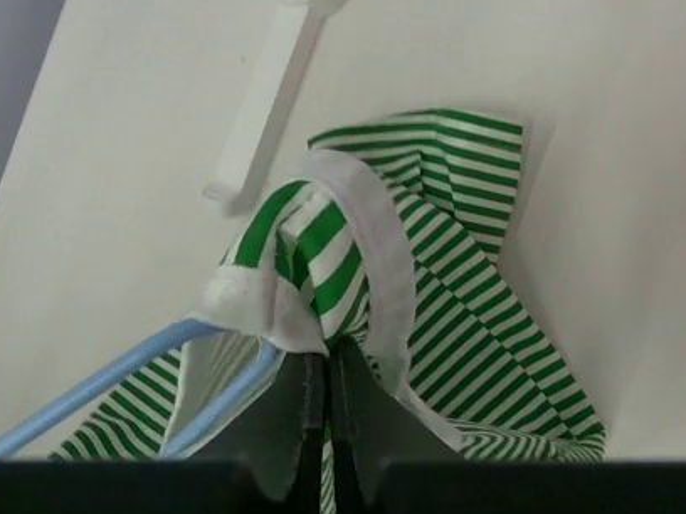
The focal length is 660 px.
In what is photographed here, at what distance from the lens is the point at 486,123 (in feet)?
1.240

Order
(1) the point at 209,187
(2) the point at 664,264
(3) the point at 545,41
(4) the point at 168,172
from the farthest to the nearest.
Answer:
(4) the point at 168,172
(1) the point at 209,187
(3) the point at 545,41
(2) the point at 664,264

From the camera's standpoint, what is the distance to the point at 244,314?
0.442 feet

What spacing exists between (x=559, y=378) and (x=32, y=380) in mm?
449

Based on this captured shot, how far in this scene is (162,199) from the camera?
20.70 inches

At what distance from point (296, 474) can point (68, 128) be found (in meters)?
0.598

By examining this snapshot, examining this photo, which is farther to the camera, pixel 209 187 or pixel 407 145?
pixel 209 187

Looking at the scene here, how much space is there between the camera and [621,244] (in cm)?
35.4

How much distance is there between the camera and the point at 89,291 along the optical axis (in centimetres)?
55.1

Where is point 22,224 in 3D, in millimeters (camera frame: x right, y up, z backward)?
(-300, 31, -612)

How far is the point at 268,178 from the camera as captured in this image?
1.564 ft

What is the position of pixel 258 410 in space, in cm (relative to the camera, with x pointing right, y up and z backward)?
(-1.3, -2.3, -9.7)

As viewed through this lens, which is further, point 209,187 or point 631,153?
point 209,187

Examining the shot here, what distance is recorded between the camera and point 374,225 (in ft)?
0.475

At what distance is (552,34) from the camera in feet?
1.280

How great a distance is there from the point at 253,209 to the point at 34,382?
26.7 centimetres

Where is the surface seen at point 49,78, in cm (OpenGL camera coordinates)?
(-28.1, 17.1, -62.5)

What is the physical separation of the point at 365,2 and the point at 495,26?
0.326 feet

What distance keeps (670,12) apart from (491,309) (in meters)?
0.190

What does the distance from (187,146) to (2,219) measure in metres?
0.237

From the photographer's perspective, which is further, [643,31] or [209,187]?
[209,187]

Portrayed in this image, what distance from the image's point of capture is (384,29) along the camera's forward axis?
44.8cm

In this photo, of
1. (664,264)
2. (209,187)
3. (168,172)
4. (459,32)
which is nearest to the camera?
(664,264)
